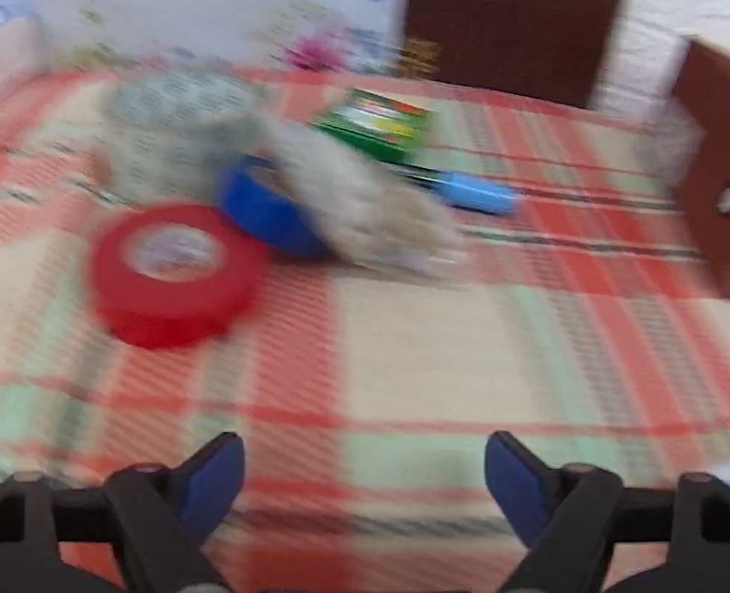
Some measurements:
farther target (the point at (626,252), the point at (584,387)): point at (626,252)
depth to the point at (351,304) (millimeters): 223
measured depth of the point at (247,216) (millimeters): 217
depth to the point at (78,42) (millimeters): 395
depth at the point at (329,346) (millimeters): 202
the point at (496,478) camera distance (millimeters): 127
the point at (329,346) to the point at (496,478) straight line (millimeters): 92
